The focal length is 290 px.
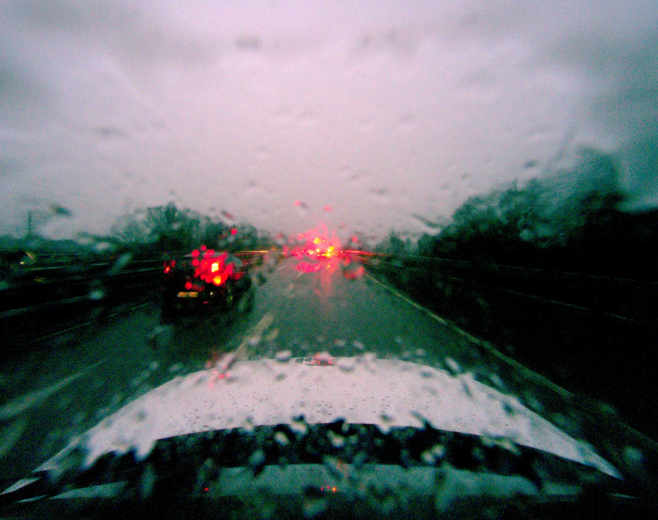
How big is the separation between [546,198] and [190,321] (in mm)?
12767

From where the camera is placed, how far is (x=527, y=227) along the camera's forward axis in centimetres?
964

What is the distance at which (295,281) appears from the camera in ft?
41.8

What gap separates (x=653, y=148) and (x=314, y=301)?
11.4 meters

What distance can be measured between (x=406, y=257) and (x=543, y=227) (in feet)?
15.1

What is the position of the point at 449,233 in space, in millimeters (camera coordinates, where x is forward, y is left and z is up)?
(15121, -6179, 1356)

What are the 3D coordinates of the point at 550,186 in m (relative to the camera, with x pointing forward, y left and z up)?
(11.40, -8.47, 2.80)

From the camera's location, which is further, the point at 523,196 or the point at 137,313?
the point at 523,196

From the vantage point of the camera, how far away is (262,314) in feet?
21.4

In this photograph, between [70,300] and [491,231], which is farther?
[491,231]

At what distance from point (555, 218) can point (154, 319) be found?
11325 millimetres

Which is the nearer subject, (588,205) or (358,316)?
(358,316)

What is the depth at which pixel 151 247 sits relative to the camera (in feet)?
17.9

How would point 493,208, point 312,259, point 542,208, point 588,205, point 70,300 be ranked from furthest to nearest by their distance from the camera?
point 312,259, point 493,208, point 542,208, point 588,205, point 70,300

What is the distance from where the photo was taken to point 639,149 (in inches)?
359

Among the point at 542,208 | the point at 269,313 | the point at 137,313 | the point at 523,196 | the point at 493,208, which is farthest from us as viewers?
the point at 493,208

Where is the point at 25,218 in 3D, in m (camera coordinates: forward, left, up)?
(19.15, 21.28, 2.85)

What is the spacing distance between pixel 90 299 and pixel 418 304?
29.2 feet

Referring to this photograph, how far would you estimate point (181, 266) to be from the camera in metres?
5.76

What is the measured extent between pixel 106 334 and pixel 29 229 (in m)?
22.5

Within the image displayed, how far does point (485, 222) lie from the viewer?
12.7 meters

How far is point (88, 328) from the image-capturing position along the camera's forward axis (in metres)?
5.20

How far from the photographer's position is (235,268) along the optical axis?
26.4 ft
